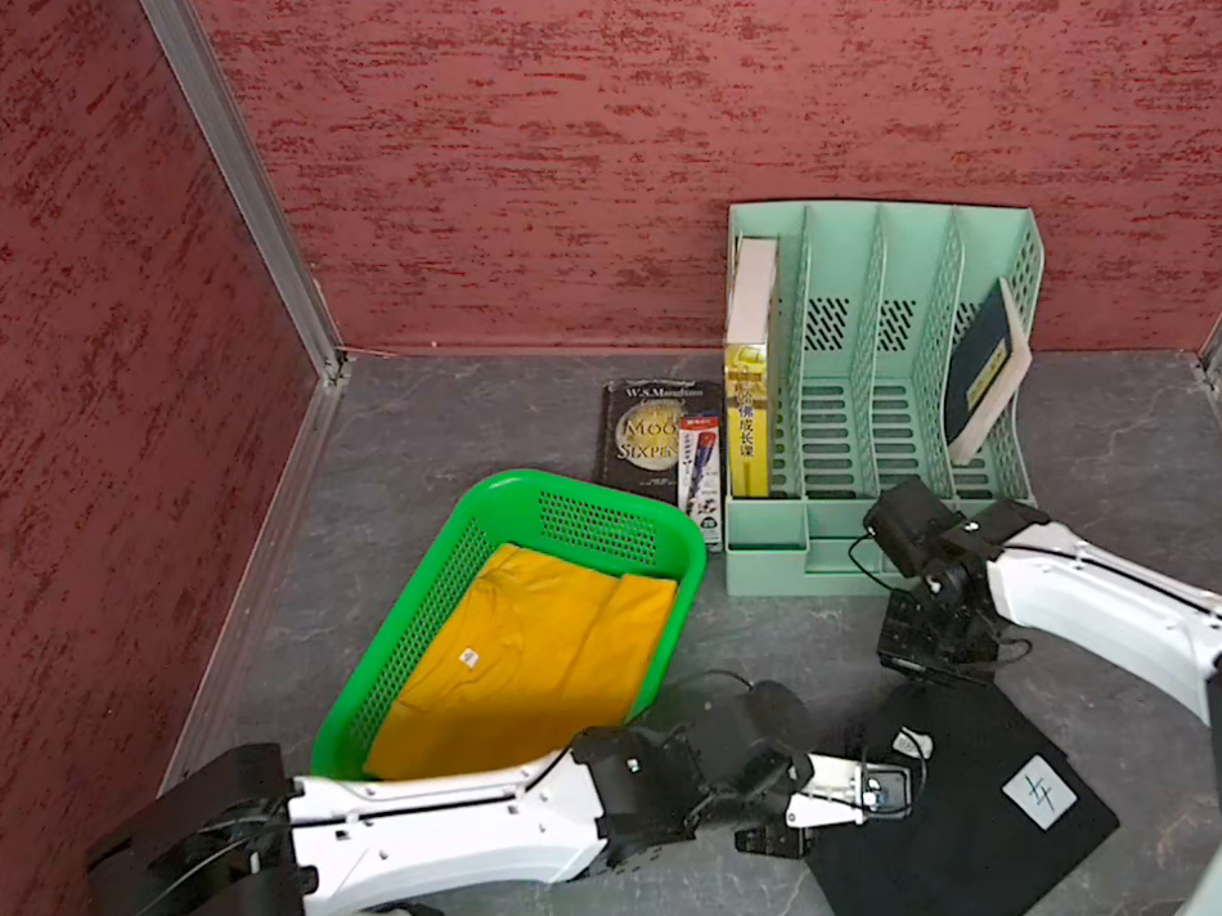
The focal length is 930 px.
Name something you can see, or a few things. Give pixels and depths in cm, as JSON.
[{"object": "dark green notebook", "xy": [984, 367], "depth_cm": 104.2}, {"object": "yellow book", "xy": [747, 338], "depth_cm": 87.1}, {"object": "black moon book", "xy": [641, 416], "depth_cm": 114.0}, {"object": "pencil box", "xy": [700, 440], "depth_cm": 109.3}]
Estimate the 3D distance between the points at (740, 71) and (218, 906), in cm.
83.1
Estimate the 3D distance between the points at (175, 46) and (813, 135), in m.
0.644
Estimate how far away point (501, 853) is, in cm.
51.5
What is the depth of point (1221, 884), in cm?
58.2
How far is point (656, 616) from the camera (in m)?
0.904
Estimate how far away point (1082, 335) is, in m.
1.259
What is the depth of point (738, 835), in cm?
72.3
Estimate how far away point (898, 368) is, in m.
1.189
